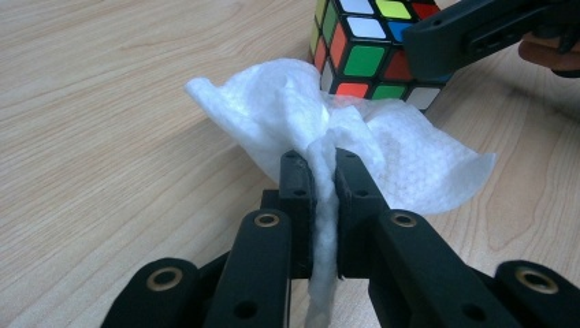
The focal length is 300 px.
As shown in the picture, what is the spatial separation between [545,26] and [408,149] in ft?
0.210

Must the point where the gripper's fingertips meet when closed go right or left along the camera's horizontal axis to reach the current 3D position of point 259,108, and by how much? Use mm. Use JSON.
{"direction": "left", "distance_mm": 21}

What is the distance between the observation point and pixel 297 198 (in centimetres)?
7.6

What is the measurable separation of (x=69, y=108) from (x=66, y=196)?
5.2 cm

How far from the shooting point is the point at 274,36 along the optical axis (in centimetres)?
20.9

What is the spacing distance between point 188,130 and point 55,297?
0.085m

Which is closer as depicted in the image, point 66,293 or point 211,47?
point 66,293

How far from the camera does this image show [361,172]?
0.280 feet

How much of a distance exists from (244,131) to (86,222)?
0.243 feet

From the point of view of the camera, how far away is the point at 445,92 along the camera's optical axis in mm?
198

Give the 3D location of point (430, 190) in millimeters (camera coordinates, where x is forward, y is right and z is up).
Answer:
(129, 62, -12)

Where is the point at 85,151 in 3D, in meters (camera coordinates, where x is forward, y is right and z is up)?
(0.136, -0.094, 0.006)

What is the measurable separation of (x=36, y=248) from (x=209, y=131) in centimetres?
8.4

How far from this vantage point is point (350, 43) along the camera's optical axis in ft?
0.387

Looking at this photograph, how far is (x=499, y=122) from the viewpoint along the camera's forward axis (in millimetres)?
188

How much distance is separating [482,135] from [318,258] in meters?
0.152

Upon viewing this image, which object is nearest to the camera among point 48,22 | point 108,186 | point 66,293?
point 66,293

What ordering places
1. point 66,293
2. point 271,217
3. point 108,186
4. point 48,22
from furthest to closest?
point 48,22 → point 108,186 → point 66,293 → point 271,217

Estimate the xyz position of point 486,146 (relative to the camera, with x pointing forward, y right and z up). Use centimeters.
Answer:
(17.4, 11.7, 1.0)

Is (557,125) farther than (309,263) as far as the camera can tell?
Yes

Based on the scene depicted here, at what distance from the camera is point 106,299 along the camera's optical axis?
103 mm

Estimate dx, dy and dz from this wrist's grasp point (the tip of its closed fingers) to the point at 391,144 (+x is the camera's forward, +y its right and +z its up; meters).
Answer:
(0.019, 0.035, 0.015)

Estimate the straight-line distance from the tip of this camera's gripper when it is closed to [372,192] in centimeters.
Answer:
3.8

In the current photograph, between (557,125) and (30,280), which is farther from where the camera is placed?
(557,125)

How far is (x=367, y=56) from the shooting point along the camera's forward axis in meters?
0.123

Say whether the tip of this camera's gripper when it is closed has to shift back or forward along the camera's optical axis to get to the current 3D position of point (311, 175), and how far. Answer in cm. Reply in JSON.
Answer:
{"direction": "back", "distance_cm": 2.2}

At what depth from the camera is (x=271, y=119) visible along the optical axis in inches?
4.03
